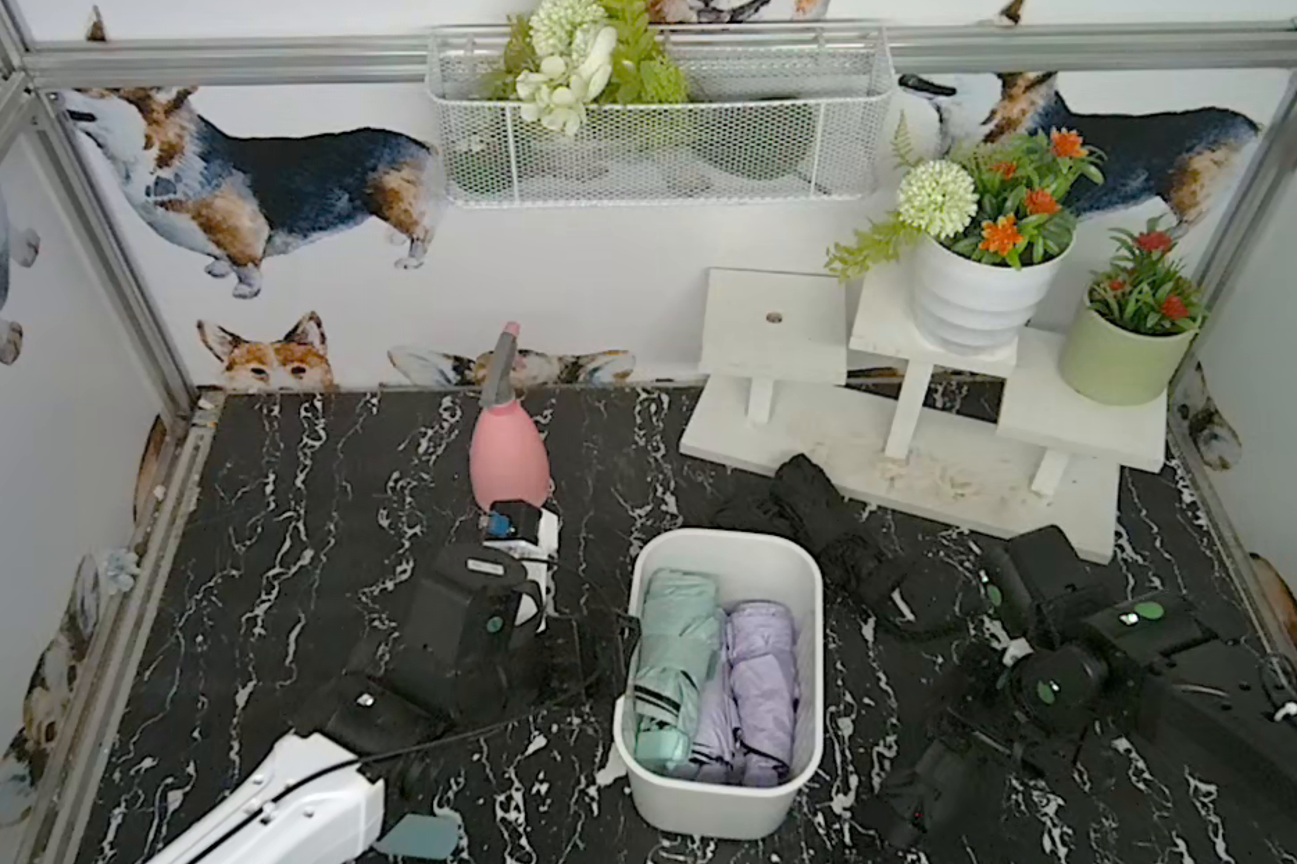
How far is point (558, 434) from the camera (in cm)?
120.5
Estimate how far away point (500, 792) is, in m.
0.93
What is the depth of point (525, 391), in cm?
125.6
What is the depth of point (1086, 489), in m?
1.12
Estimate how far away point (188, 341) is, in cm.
122.0
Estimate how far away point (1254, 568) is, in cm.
113.0
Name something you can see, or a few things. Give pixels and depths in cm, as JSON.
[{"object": "green pot red flowers", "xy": [1126, 335], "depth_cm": 93.1}]
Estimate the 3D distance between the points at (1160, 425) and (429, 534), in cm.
74.0
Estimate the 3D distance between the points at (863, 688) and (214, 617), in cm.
64.6
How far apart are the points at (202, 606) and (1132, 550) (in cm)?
96.6
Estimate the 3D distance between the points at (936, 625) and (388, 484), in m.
0.60
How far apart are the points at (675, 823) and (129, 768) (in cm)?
49.6
